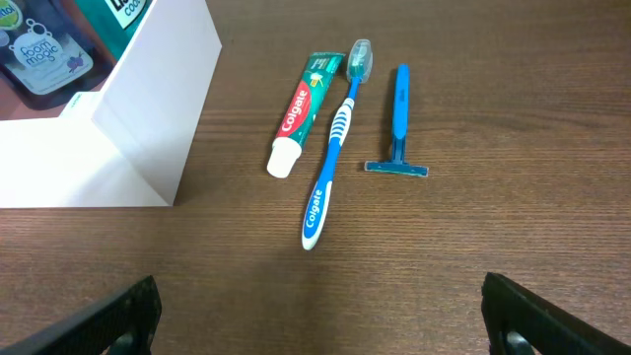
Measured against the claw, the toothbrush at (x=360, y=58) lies right.
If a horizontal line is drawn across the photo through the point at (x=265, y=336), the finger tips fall above it.
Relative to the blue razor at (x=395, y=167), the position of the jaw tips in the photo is lower.
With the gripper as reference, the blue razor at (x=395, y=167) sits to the right.
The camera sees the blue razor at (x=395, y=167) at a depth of 224 mm.
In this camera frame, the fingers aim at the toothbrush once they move up.
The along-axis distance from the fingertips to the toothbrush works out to 216 mm.
